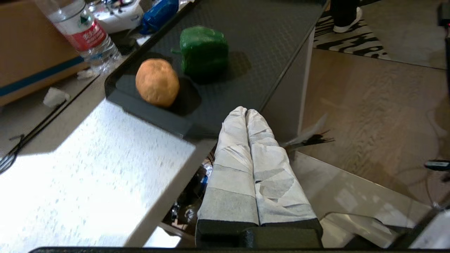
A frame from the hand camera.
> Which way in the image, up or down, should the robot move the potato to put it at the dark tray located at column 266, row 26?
up
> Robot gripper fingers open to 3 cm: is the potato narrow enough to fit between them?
no
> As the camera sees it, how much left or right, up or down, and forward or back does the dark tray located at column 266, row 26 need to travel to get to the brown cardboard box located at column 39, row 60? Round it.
41 cm left, 7 cm down, 3 cm back
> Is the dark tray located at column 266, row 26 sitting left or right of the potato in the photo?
right
